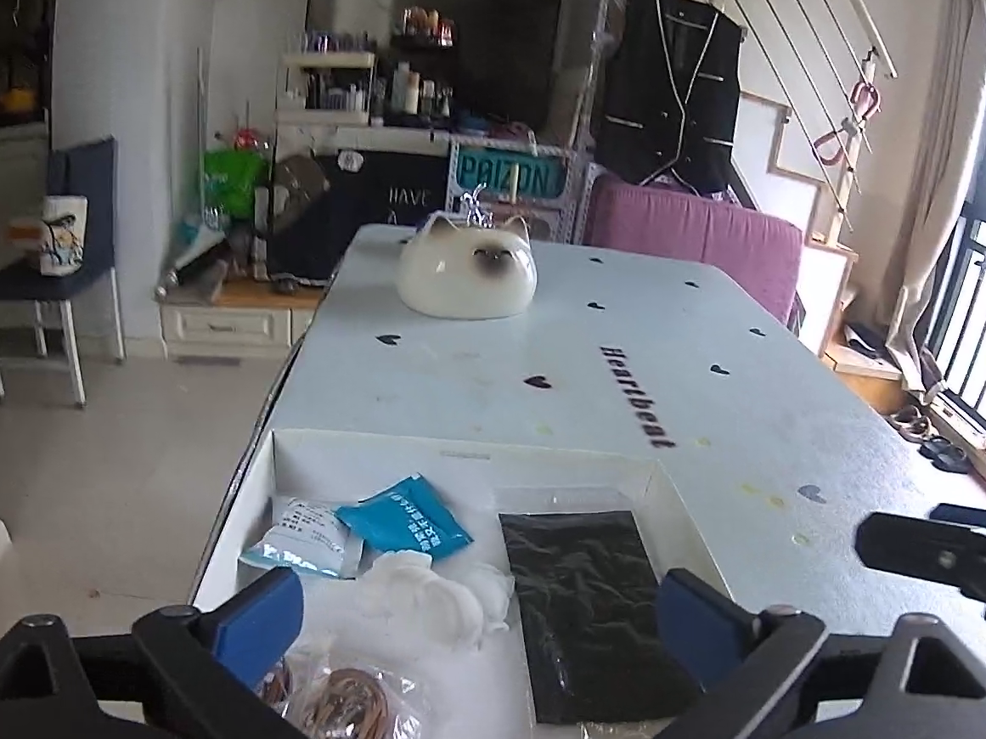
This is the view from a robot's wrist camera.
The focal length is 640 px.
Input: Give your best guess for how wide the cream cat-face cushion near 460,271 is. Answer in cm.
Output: 11.2 cm, roughly.
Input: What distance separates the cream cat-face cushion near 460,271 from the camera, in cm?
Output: I'd estimate 72.4 cm.
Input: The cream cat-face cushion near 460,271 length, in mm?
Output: Around 168 mm long.
